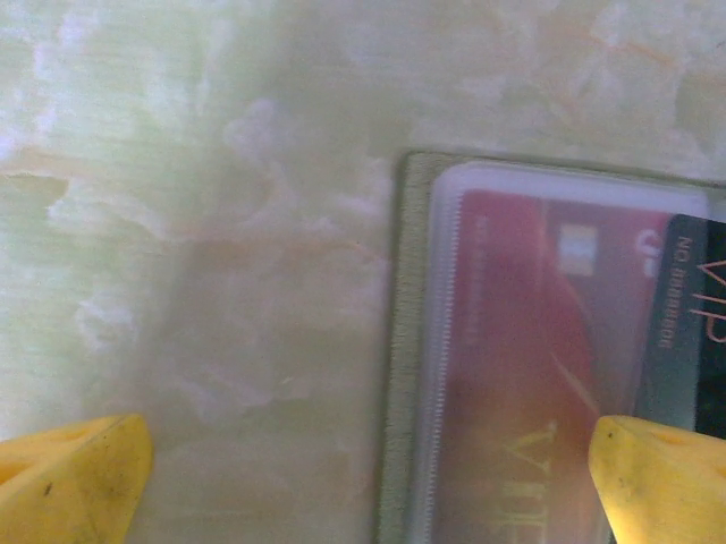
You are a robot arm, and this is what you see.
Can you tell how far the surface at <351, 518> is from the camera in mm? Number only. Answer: 99
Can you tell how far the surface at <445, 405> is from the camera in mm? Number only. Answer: 102
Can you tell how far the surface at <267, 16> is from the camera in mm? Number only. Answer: 102
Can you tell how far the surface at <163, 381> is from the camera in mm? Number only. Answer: 96
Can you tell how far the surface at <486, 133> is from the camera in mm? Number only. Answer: 106
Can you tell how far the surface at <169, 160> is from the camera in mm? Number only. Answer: 98
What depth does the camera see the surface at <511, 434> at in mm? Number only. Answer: 103
